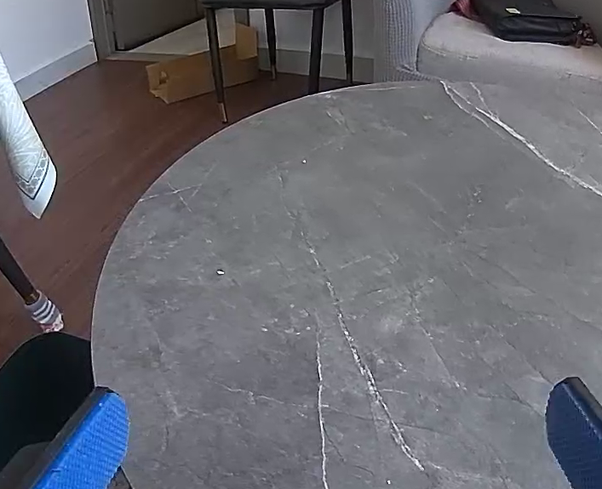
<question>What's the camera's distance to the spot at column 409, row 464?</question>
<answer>I'd estimate 17.9 centimetres.</answer>
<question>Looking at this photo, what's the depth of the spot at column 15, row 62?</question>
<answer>Roughly 190.1 centimetres.</answer>
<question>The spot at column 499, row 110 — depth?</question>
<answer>Estimated at 42.1 centimetres.</answer>
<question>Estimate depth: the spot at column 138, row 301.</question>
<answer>About 25.3 centimetres.</answer>
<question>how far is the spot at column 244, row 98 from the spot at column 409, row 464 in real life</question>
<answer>That's roughly 171.0 centimetres.</answer>
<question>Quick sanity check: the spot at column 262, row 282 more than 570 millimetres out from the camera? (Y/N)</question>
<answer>N</answer>
